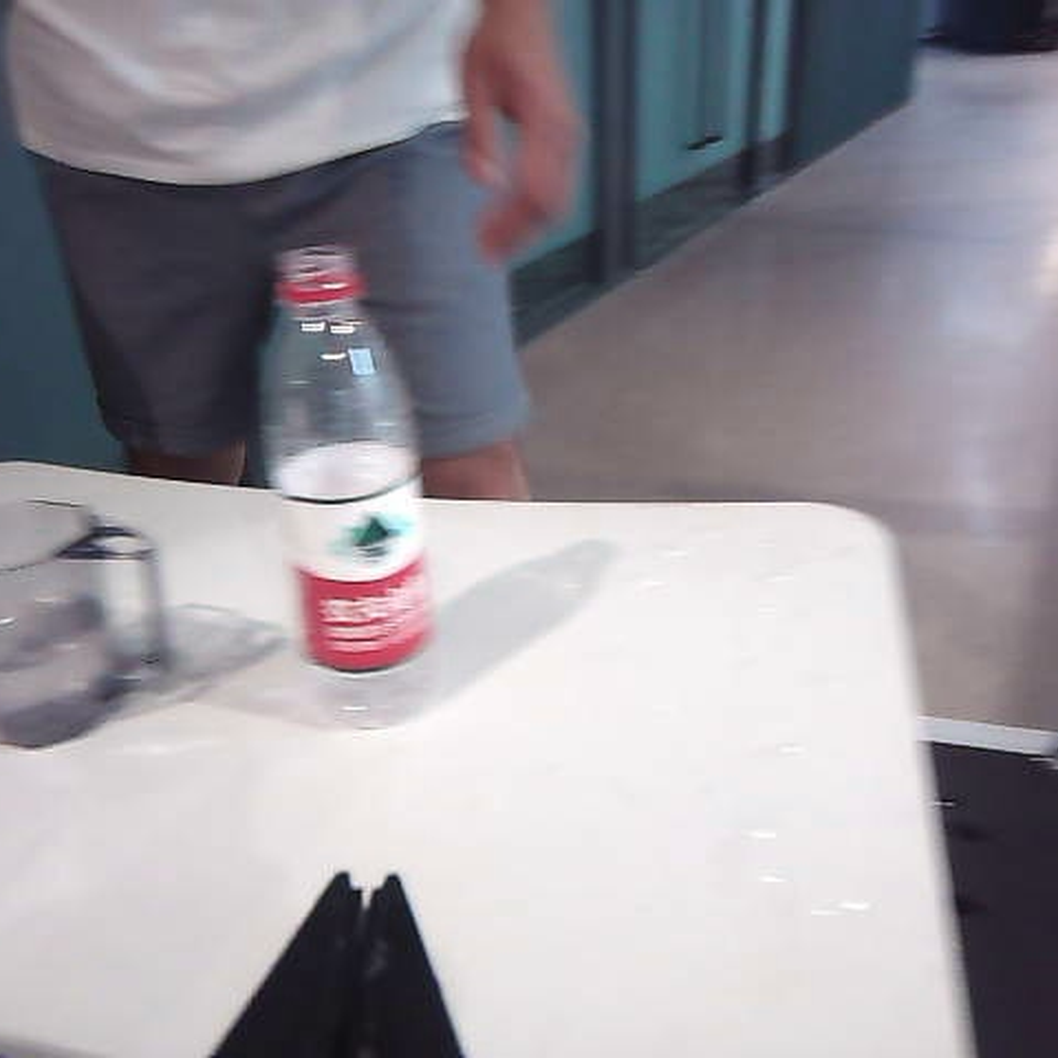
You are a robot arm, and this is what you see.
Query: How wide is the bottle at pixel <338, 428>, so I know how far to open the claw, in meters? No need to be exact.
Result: Approx. 0.06 m.
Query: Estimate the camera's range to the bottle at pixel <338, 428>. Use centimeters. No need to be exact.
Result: Approx. 43 cm.
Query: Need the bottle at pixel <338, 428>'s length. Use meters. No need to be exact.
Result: Approx. 0.22 m.
